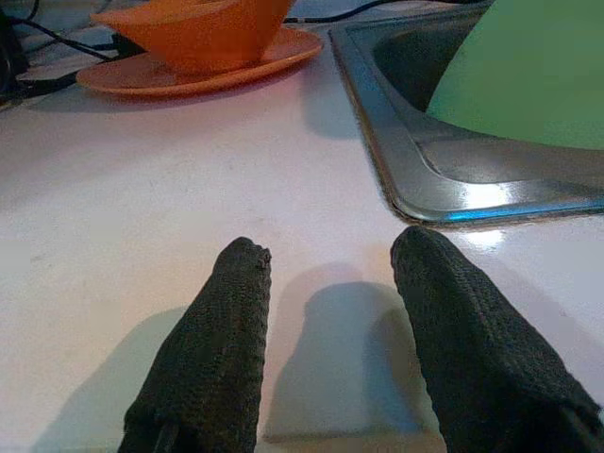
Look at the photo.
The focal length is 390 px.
Question: Is the point at column 24, row 152 at less than 100mm from the camera? (yes/no)
Answer: no

Question: depth of the point at column 370, row 26
Report lengths in millimeters. Digits only.
Answer: 438

Question: Which has the larger depth value, the point at column 598, row 230 or the point at column 154, row 140?
Answer: point at column 154, row 140

Question: Does the point at column 354, row 68 appear deeper in the image than the point at column 7, row 201? (yes/no)
Answer: yes

Question: What is the distance between the camera and the point at column 515, row 290, in millimeters? Digits only.
Answer: 119

Question: Distance from the point at column 598, row 230 to the point at column 354, row 68, in millimeters? Digits only.
Answer: 229

Question: Determine the distance from the point at column 154, row 140 to the point at column 370, row 26. Report lengths in millimeters. Digits only.
Answer: 317

